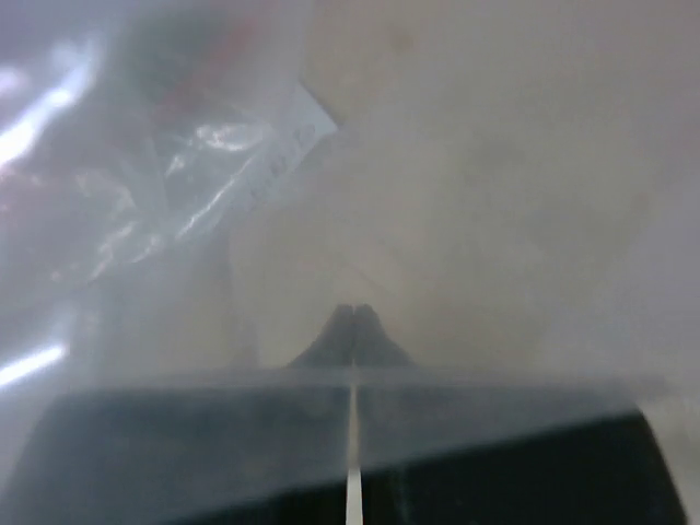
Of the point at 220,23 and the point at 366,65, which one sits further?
the point at 220,23

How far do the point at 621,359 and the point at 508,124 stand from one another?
92 mm

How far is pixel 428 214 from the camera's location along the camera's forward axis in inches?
6.83

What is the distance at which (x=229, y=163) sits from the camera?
0.218 meters

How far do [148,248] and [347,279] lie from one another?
12.4cm

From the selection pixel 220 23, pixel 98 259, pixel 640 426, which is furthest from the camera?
pixel 98 259

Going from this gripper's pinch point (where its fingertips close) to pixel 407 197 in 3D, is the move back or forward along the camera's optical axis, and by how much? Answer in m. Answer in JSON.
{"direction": "forward", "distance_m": 0.028}

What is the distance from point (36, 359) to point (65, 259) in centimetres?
6.4

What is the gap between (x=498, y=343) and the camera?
0.160 m

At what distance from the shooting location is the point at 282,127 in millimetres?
206

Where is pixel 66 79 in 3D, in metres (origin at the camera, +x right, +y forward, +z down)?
(-0.184, 0.268, -0.120)

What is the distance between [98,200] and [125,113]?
0.054m

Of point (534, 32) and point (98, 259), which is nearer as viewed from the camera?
point (534, 32)

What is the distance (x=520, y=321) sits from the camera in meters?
0.157

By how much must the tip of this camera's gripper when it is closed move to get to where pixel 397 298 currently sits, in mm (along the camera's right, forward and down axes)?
(18, 28, -4)

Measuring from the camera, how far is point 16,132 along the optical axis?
0.905 ft

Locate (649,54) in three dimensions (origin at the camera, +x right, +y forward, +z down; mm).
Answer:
(97, 141, -71)

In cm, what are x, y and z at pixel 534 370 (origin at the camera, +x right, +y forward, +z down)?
(6.4, 15.4, 3.7)

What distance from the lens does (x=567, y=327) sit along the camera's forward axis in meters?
0.150

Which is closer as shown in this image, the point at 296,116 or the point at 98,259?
the point at 296,116

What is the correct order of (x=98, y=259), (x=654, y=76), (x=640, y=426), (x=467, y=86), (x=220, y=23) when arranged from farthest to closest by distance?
(x=98, y=259), (x=220, y=23), (x=467, y=86), (x=654, y=76), (x=640, y=426)

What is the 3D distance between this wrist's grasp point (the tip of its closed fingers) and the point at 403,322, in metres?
0.034

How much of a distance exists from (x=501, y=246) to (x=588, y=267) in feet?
0.099

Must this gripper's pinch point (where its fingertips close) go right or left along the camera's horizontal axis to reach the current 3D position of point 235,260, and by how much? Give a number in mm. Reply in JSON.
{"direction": "left", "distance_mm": 60}

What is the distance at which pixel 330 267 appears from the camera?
19.2 cm

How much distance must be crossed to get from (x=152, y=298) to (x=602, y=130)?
0.744ft

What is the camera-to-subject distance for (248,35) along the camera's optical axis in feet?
0.712
